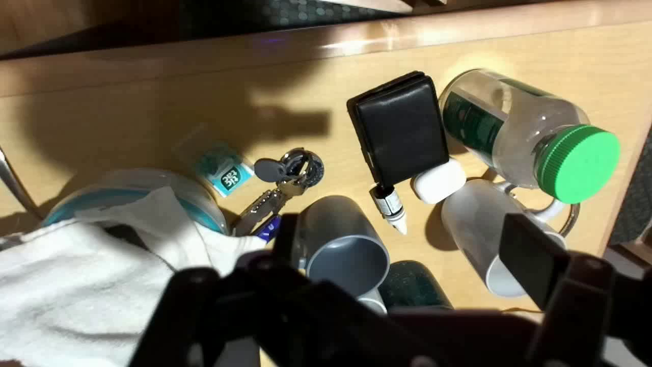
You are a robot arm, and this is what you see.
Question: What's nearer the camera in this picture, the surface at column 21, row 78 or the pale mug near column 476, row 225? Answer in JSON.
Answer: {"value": "surface at column 21, row 78"}

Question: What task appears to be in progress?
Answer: Possibly picking up or sorting tabletop objects.

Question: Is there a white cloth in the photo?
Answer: Yes, there is.

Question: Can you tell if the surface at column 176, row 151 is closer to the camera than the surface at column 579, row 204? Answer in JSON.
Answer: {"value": true}

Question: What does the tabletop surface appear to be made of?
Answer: The tabletop surface appears to be made of light-coloured wood.

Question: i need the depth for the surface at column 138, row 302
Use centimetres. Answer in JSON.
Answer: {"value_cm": 31.9}

